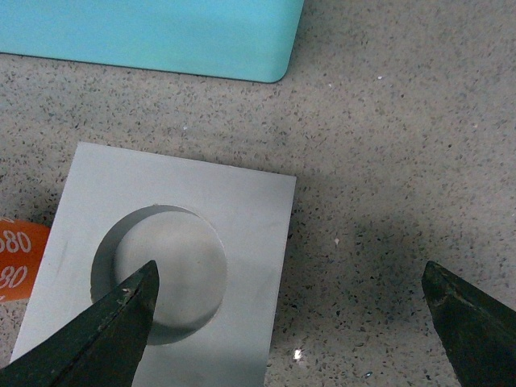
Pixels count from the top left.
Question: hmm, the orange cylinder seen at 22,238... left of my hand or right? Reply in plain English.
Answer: The orange cylinder seen at 22,238 lies to the gripper's left.

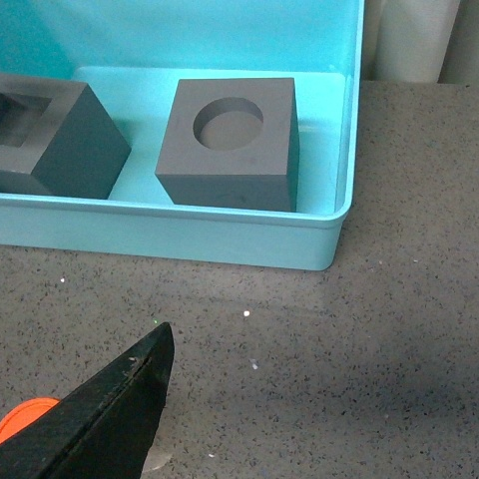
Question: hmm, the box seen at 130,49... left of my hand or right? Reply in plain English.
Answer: The box seen at 130,49 lies to the gripper's left.

